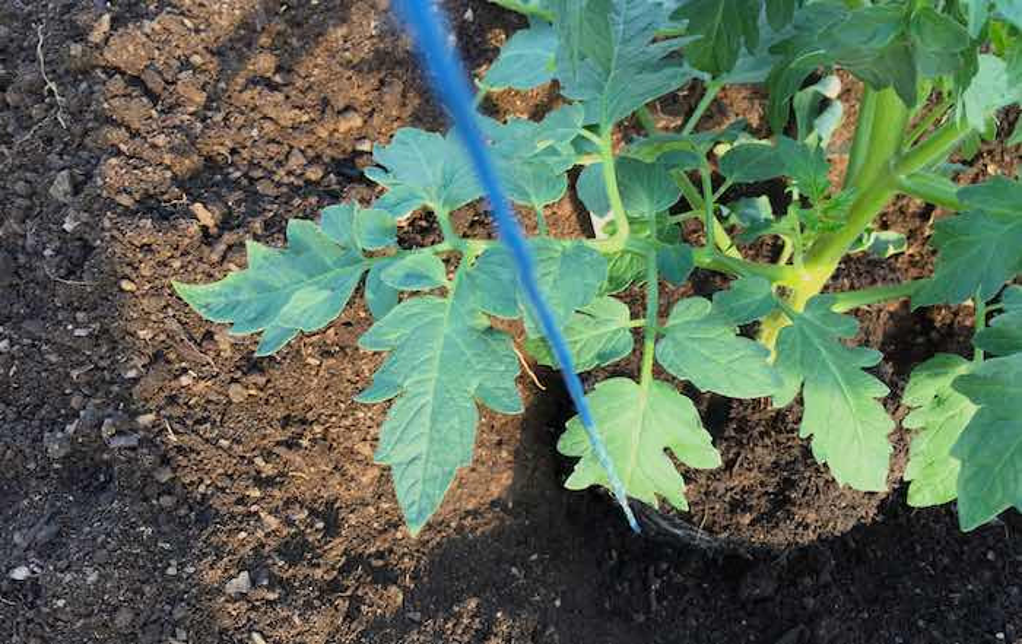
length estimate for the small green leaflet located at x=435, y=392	8 cm
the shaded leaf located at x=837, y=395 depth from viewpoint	51 cm
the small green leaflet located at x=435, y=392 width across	5 cm
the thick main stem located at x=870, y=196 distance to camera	55 cm
